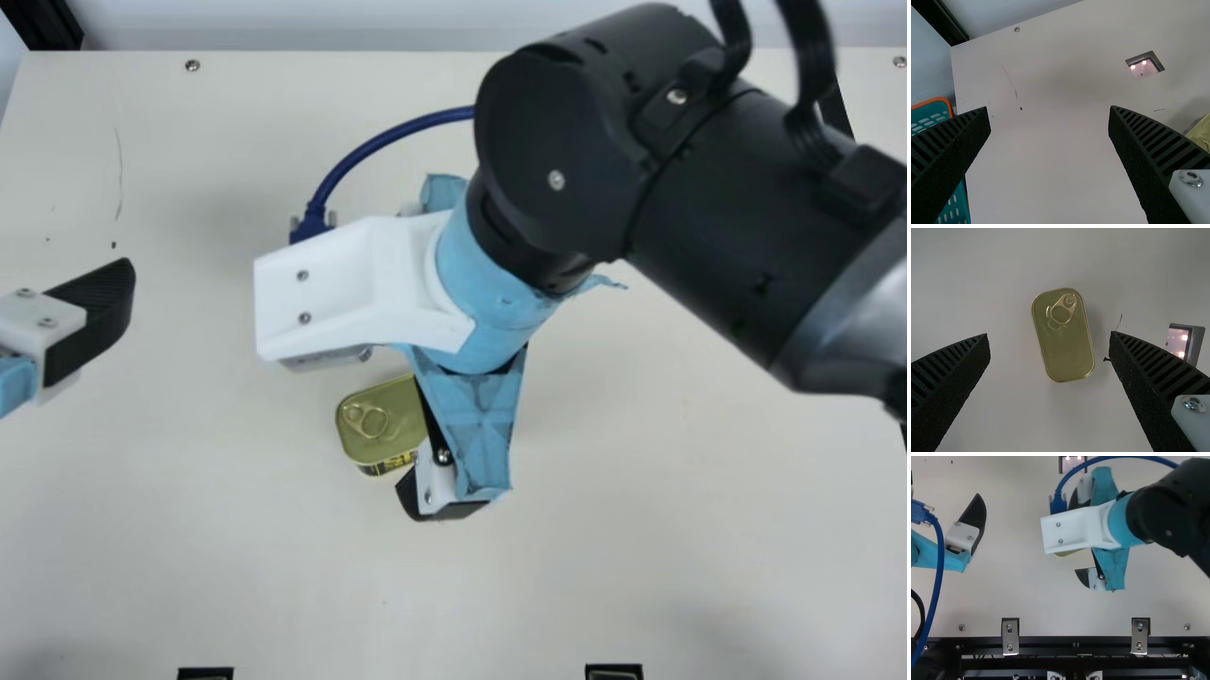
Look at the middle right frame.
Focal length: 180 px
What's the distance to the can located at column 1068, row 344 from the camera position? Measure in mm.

201

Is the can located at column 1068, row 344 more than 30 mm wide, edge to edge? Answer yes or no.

Yes

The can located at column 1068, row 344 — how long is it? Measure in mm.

101

